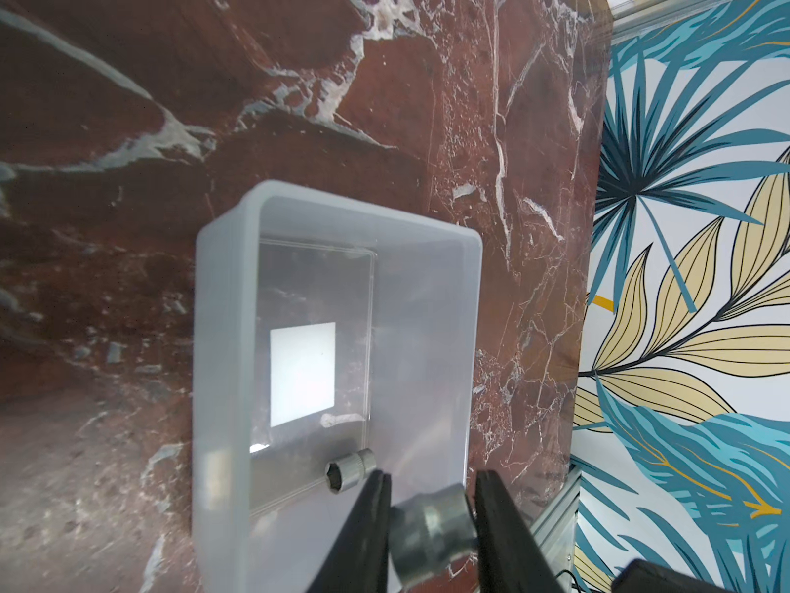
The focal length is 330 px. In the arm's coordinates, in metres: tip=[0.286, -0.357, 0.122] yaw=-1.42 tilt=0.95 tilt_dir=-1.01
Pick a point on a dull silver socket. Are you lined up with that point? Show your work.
Dull silver socket: pixel (433, 529)
Going straight down, the gripper lands at: (263, 390)
Offset right in the image ≈ -0.012 m (as if seen from straight overhead; perspective puts the point's pixel right of the landing spot)
Offset up in the image ≈ 0.000 m
Image right, in the arm's axes = (cos(yaw), sin(yaw)) = (cos(-1.42), sin(-1.42)) = (0.150, -0.989)
Image up, in the arm's axes = (-sin(yaw), cos(yaw)) = (0.989, 0.150)
Move = offset right × image right + offset up × image up = -0.012 × (0.150, -0.989) + 0.000 × (0.989, 0.150) = (-0.002, 0.012) m
Goal = tip + move = (0.286, -0.357) + (-0.002, 0.012) = (0.284, -0.345) m
Length of the move = √((-0.002)² + 0.012²) = 0.012 m
Lined up (within 0.02 m)? 0.012 < 0.02, so yes
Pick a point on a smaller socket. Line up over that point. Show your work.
Smaller socket: pixel (352, 469)
Going straight down, the gripper lands at: (263, 390)
Offset right in the image ≈ 0.036 m
Offset up in the image ≈ -0.050 m
Image right, in the arm's axes = (cos(yaw), sin(yaw)) = (cos(-1.42), sin(-1.42)) = (0.150, -0.989)
Image up, in the arm's axes = (-sin(yaw), cos(yaw)) = (0.989, 0.150)
Move = offset right × image right + offset up × image up = 0.036 × (0.150, -0.989) + (-0.050) × (0.989, 0.150) = (-0.044, -0.043) m
Goal = tip + move = (0.286, -0.357) + (-0.044, -0.043) = (0.242, -0.400) m
Length of the move = √((-0.044)² + (-0.043)²) = 0.062 m
Lined up to begin with (within 0.02 m)? 0.062 ≥ 0.02, so no
